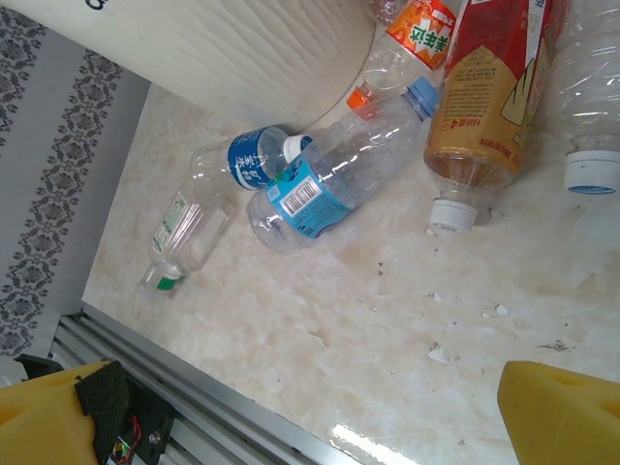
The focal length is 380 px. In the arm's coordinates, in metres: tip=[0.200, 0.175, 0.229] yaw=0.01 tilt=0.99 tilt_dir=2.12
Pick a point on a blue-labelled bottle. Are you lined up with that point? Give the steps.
Blue-labelled bottle: pixel (320, 179)
Going straight down, the gripper lands at: (509, 374)
Gap right in the picture ≈ -0.105 m
Gap up in the picture ≈ 0.156 m
Picture right, in the arm's axes = (cos(yaw), sin(yaw)) = (cos(0.01), sin(0.01)) = (1.000, 0.010)
Picture up, in the arm's axes = (-sin(yaw), cos(yaw)) = (-0.010, 1.000)
Move = gap right · picture right + gap up · picture up = -0.105 · (1.000, 0.010) + 0.156 · (-0.010, 1.000) = (-0.107, 0.155) m
Goal = tip + move = (0.200, 0.175) + (-0.107, 0.155) = (0.093, 0.330) m
Length of the move = √((-0.107)² + 0.155²) = 0.188 m
Lined up (within 0.02 m)? 0.188 ≥ 0.02, so no
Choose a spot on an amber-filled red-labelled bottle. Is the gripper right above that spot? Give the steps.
Amber-filled red-labelled bottle: pixel (488, 88)
Going straight down, the gripper lands at: (509, 374)
Gap right in the picture ≈ 0.033 m (measured parallel to the ground, though from here the point appears left of the landing spot)
Gap up in the picture ≈ 0.178 m
Picture right, in the arm's axes = (cos(yaw), sin(yaw)) = (cos(0.01), sin(0.01)) = (1.000, 0.010)
Picture up, in the arm's axes = (-sin(yaw), cos(yaw)) = (-0.010, 1.000)
Move = gap right · picture right + gap up · picture up = 0.033 · (1.000, 0.010) + 0.178 · (-0.010, 1.000) = (0.031, 0.178) m
Goal = tip + move = (0.200, 0.175) + (0.031, 0.178) = (0.231, 0.353) m
Length of the move = √(0.031² + 0.178²) = 0.181 m
Lined up (within 0.02 m)? 0.181 ≥ 0.02, so no
